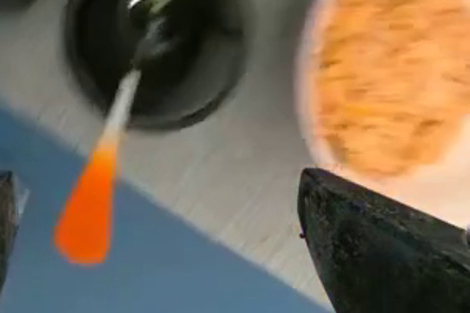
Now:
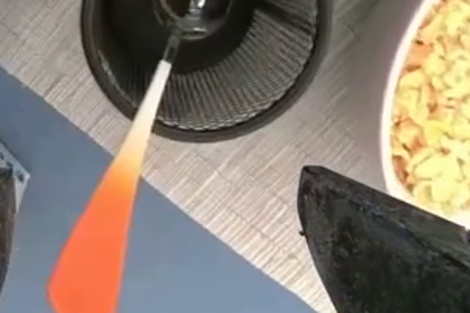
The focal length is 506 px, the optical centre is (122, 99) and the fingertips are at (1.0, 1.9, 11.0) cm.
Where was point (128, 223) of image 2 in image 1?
[111, 202]
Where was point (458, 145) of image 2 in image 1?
[378, 121]
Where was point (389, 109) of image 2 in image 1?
[316, 98]
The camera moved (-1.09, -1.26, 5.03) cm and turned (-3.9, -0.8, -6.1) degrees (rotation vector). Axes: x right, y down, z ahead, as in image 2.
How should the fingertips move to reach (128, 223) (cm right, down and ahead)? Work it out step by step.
Same point in image 1: (111, 202)
Lens distortion: small
Without the rotation = (111, 202) rotated by (3.9, 0.8, 6.1) degrees = (109, 165)
Disparity in y = 165 - 223 = -58 px
Pixels from centre = 165 - 99 = 66 px
Depth = (focal length · move down - pixels from centre · move ahead) / disparity = (506 · (-1.26) - 66 · 5.03) / (-58) = (-637.56 - 331.98) / (-58) = -969.54 / (-58) = 16.7 cm
Right of the camera = (x - centre x) · depth / focal length = (128 - 122) · 16.7 / 506 = 0.2 cm
Down from the camera = (y - centre y) · depth / focal length = (223 - 99) · 16.7 / 506 = 4.1 cm
Offset = (right, down, depth) - fingertips = (0.2, 4.1, 16.7) - (1.0, 1.9, 11.0) = (-0.8, 2.2, 5.7) cm
Between the fingers? no
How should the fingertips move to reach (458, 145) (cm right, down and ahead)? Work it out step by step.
Same point in image 1: (378, 121)
Lens distortion: small
Without the rotation = (378, 121) rotated by (3.9, 0.8, 6.1) degrees = (384, 114)
Disparity in x = 384 - 458 = -74 px
Pixels from centre = 384 - 122 = 262 px
Depth = (focal length · move right - pixels from centre · move ahead) / disparity = (506 · (-1.09) - 262 · 5.03) / (-74) = (-551.54 - 1317.86) / (-74) = -1869.4 / (-74) = 25.3 cm
Right of the camera ≈ 17.0 cm
Down from the camera ≈ 2.3 cm
Offset = (right, down, depth) - fingertips = (17.0, 2.3, 25.3) - (1.0, 1.9, 11.0) = (16.0, 0.4, 14.3) cm
Between the fingers? no
